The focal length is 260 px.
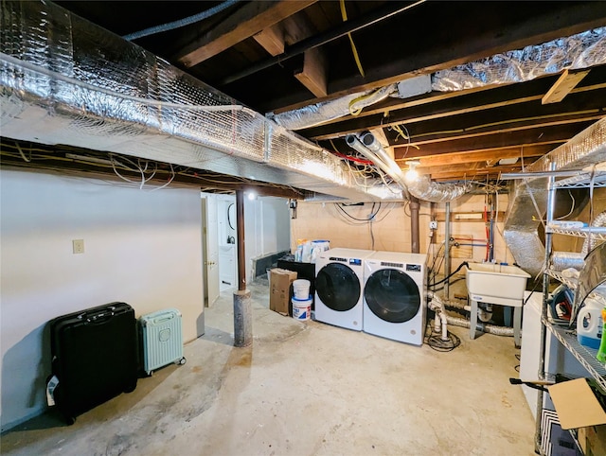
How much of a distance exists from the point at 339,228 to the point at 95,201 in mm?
3464

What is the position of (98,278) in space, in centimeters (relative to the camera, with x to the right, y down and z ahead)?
(-178, 44, 224)

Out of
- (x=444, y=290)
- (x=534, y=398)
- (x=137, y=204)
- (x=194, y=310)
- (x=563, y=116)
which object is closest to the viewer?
(x=563, y=116)

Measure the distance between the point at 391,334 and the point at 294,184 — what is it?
6.97 ft

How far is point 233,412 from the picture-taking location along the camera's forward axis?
194 cm

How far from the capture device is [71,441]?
5.64ft

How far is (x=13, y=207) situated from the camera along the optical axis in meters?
1.81

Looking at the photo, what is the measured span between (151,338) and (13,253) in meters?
1.20

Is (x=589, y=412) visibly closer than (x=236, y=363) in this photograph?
Yes

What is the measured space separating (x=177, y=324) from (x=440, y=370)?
8.50 ft

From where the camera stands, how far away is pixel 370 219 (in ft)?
14.4

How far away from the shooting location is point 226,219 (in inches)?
197

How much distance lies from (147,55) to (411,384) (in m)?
2.82

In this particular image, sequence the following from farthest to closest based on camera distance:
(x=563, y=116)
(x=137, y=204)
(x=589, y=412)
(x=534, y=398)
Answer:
(x=137, y=204) → (x=534, y=398) → (x=563, y=116) → (x=589, y=412)

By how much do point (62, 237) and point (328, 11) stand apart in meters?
2.45

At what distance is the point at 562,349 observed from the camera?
1.65 metres

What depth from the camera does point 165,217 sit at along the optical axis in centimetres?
271

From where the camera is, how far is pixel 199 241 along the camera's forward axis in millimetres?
3049

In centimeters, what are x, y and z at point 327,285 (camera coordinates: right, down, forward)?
(32, 77, 345)

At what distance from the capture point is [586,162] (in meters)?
1.50

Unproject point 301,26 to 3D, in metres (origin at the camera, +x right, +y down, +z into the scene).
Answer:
(0.00, -0.68, 0.86)

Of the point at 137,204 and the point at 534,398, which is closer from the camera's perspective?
the point at 534,398
